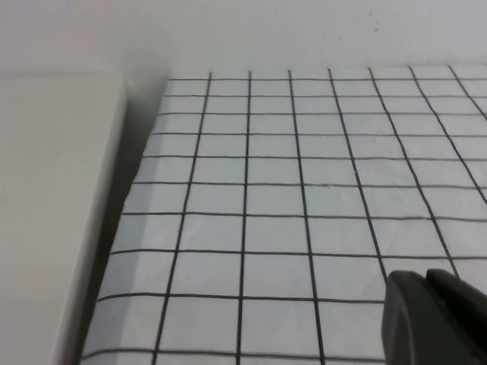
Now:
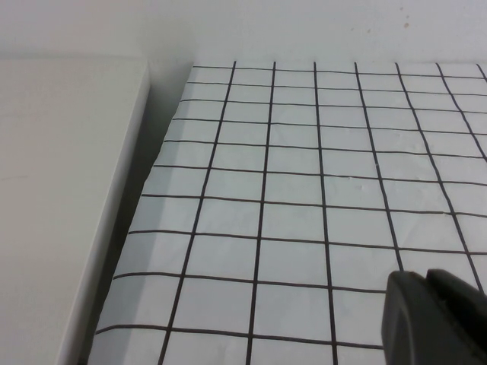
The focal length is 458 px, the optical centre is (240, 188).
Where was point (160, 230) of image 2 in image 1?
[143, 248]
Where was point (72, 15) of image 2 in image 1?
[43, 32]
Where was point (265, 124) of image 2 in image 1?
[244, 135]
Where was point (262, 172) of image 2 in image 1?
[242, 185]
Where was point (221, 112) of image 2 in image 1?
[200, 125]
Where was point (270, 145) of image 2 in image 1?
[249, 156]
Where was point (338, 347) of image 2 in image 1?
[327, 362]
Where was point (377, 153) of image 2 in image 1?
[356, 159]
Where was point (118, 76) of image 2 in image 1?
[93, 92]
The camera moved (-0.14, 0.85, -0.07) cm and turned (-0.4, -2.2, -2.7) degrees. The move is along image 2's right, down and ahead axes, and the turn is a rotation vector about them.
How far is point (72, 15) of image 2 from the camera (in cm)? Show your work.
In image 1: (43, 32)
Lens distortion: small
Corrected for the turn = (43, 32) rotated by (0.4, 2.2, 2.7) degrees = (71, 22)
Disparity in y = 22 - 15 = 7 px, too small to triangulate
Estimated depth: about 54.5 cm
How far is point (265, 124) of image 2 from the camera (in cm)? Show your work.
In image 1: (244, 135)
Lens distortion: small
Corrected for the turn = (244, 135) rotated by (0.4, 2.2, 2.7) degrees = (264, 132)
Disparity in y = 132 - 124 = 8 px, too small to triangulate
Estimated depth: about 46.0 cm
